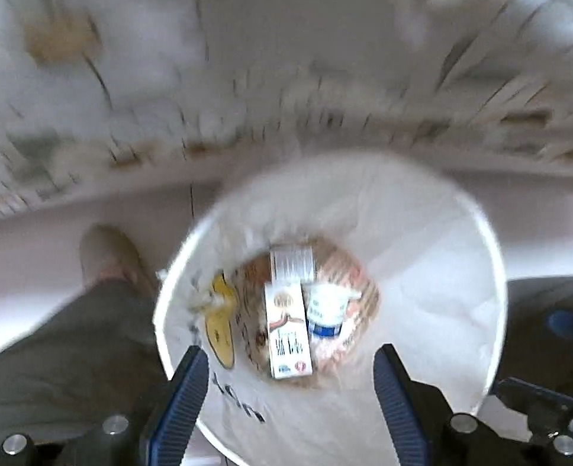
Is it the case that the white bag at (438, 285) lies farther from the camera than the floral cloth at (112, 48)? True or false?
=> true
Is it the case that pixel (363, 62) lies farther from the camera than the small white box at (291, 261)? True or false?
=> false
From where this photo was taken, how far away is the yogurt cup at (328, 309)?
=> Maybe 46.7 centimetres.
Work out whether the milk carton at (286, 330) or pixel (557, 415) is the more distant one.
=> My answer is the milk carton at (286, 330).
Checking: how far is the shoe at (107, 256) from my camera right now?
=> Estimated at 43.5 centimetres.
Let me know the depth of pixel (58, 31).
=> It's about 6.9 centimetres away.
